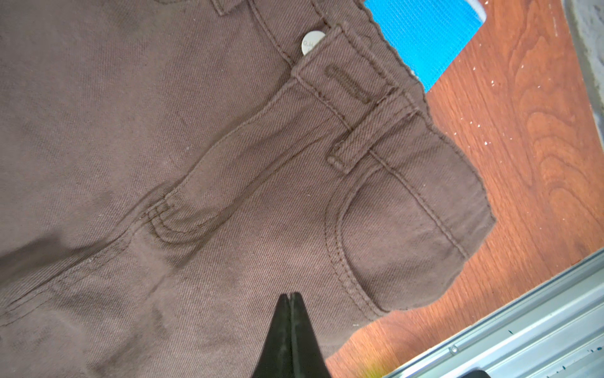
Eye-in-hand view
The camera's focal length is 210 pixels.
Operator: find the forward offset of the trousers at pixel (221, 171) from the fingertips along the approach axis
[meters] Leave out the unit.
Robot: 0.058
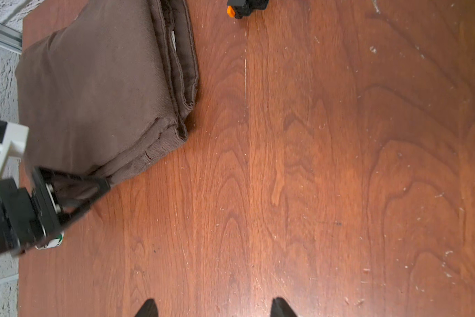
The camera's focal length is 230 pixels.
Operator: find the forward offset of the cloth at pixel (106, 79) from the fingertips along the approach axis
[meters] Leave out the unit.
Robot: 0.245
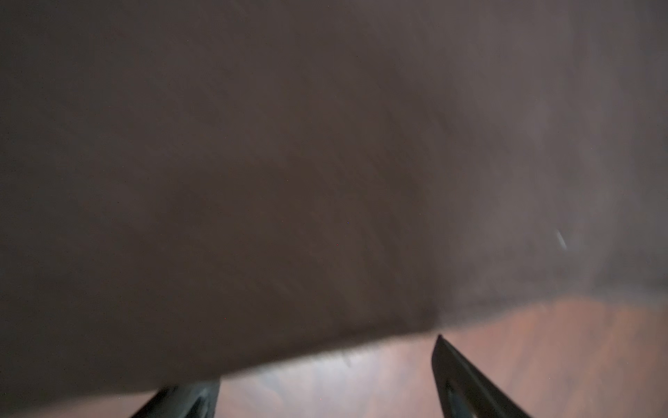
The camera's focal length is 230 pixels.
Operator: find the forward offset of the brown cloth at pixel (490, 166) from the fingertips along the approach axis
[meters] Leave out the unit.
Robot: 0.042
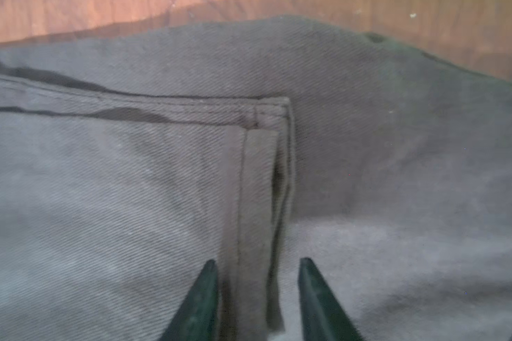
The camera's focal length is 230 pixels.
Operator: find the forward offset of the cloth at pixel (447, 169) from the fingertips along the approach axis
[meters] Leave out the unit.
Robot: 0.032
